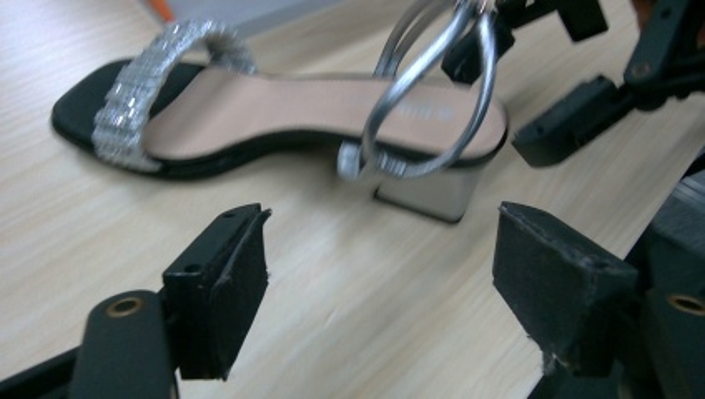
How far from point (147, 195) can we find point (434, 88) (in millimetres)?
166

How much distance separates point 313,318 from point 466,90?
0.139 metres

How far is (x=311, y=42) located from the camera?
281mm

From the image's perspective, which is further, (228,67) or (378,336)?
(228,67)

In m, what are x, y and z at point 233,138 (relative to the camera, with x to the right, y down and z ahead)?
(-0.067, -0.034, 0.201)

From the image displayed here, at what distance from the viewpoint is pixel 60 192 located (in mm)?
193

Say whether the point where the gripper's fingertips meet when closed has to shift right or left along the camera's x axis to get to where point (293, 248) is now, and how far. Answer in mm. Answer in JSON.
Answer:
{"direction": "left", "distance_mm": 40}

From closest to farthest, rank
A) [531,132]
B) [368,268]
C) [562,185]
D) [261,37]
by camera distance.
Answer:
[531,132] < [368,268] < [562,185] < [261,37]

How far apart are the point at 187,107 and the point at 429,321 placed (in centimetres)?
18.3

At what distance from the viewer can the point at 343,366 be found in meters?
0.154

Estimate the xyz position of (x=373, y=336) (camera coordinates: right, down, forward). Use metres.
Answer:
(0.009, 0.061, 0.162)

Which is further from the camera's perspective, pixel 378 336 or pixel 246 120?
pixel 246 120

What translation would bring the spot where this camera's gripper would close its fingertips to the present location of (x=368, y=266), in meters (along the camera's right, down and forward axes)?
(-0.002, 0.026, 0.068)

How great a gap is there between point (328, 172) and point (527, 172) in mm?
127

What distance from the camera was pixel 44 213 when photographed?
18.4 centimetres

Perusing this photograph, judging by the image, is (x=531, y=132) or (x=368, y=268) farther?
(x=368, y=268)

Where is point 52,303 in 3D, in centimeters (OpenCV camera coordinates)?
(-13.3, 4.6, 15.8)

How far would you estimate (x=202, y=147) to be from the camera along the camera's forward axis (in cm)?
19.9

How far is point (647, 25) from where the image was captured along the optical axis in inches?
5.37

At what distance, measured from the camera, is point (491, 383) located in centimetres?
15.4

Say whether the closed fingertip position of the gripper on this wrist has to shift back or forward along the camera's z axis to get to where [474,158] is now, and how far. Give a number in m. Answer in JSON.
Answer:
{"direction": "forward", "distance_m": 0.051}

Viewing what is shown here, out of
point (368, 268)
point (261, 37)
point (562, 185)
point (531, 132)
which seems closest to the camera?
point (531, 132)

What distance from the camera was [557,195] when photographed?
8.64 inches

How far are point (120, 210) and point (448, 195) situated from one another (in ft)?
0.568

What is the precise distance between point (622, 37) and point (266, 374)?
41.5 cm

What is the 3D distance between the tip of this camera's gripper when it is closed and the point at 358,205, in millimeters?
89

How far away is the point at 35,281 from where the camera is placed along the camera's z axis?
16.3 centimetres
